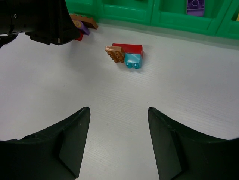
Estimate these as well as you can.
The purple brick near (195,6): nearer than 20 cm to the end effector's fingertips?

no

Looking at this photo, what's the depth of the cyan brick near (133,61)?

roughly 29.2 cm

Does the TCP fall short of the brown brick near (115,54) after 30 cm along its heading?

no

